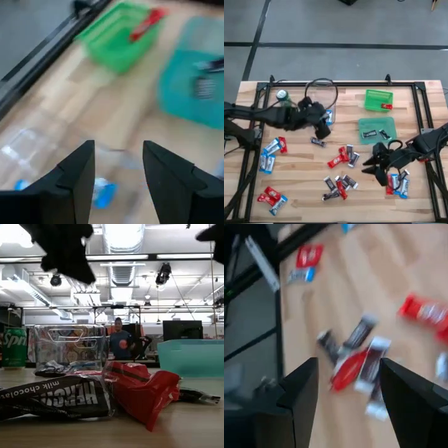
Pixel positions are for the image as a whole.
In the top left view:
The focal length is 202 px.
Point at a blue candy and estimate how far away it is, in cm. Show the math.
Location: (103, 190)
Opposite edges: (103, 208), (106, 179)
Apparent size = sqrt((106 - 103)**2 + (208 - 179)**2) = 29 px
Actual size ~ 3.6 cm
Distance = focal length * actual size / apparent size = 202 * 3.6 / 29 = 25.1 cm
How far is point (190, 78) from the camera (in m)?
0.365
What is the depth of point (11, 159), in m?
0.330
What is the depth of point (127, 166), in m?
0.298
